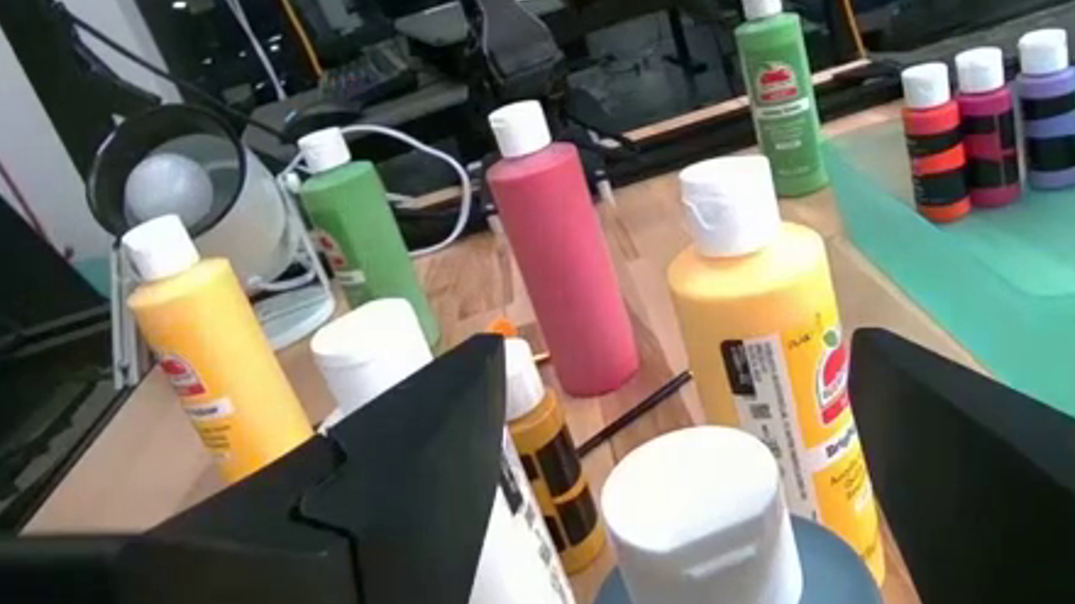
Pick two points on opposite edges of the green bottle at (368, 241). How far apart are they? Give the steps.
Actual size: about 5.0 cm
Opposite edges: (325, 259), (397, 230)
Size in pixels = sqrt((397 - 325)^2 + (259 - 230)^2) = 78 px
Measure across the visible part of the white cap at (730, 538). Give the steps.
Actual size: about 2.9 cm
Opposite edges: (618, 566), (791, 523)
Size in pixels = sqrt((791 - 618)^2 + (566 - 523)^2) = 178 px
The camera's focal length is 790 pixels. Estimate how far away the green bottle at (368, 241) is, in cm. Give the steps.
Distance = focal length * actual size / size in pixels = 790 * 5.0 / 78 = 50.6 cm
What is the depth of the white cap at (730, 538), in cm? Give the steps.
Distance = focal length * actual size / size in pixels = 790 * 2.9 / 178 = 12.9 cm
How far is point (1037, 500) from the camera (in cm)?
6.7
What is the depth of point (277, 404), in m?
0.411
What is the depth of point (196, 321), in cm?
37.5
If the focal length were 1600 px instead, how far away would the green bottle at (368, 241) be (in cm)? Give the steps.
Distance = focal length * actual size / size in pixels = 1600 * 5.0 / 78 = 102.6 cm
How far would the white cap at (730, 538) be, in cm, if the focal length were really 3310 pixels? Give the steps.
Distance = focal length * actual size / size in pixels = 3310 * 2.9 / 178 = 53.9 cm
